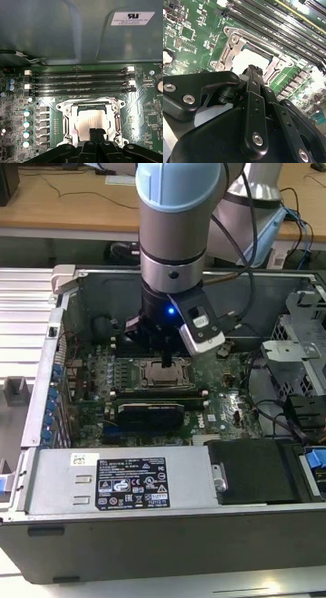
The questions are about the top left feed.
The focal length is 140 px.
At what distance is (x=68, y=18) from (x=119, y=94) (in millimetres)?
137

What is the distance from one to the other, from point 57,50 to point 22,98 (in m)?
0.093

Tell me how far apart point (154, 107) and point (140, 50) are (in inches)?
3.63

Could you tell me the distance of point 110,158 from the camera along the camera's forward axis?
0.085 metres

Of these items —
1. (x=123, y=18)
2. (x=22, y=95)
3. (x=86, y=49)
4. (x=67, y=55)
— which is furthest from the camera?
(x=22, y=95)

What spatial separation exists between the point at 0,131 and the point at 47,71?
0.109 meters

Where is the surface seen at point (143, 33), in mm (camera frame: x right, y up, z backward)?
(59, 46, -125)

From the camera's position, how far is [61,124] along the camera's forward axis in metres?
0.195

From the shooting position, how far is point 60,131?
0.194 m

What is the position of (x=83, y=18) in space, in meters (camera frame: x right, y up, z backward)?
(0.002, 0.048, -0.103)

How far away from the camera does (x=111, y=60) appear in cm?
20.4

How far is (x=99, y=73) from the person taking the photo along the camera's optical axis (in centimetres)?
20.6

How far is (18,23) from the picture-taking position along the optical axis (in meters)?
0.110

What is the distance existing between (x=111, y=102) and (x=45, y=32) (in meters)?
0.129

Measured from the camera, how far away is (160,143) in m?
0.191

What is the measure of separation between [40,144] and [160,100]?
188 millimetres

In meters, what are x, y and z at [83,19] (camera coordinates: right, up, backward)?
(0.002, 0.048, -0.104)

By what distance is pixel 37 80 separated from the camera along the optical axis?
0.665 feet

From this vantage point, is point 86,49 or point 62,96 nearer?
point 86,49

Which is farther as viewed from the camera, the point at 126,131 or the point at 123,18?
the point at 126,131

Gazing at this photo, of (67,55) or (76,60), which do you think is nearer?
(67,55)

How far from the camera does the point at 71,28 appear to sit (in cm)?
11.8

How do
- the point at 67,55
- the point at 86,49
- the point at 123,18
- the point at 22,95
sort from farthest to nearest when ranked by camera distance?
the point at 22,95 → the point at 67,55 → the point at 86,49 → the point at 123,18
